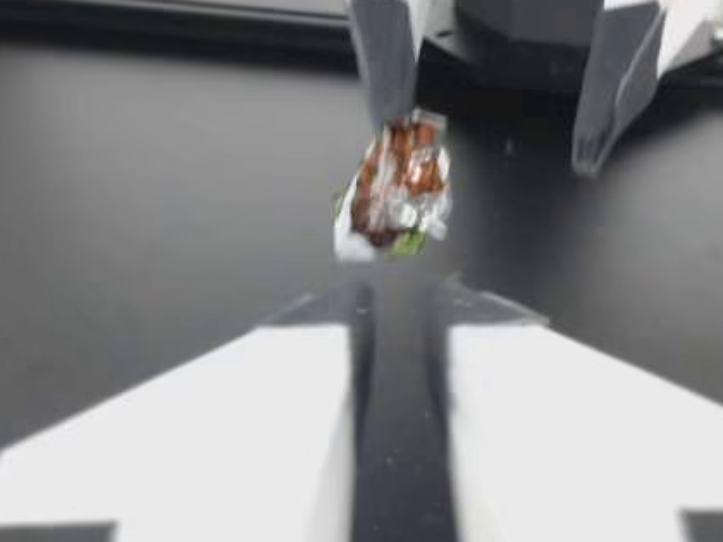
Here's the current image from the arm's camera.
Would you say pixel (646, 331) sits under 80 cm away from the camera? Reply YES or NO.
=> YES
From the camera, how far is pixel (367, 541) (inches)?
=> 15 in
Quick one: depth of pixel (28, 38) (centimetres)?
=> 65 cm
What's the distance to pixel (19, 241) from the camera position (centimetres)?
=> 50 cm
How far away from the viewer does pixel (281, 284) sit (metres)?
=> 0.48 m
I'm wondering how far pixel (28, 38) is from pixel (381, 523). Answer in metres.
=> 0.40 m
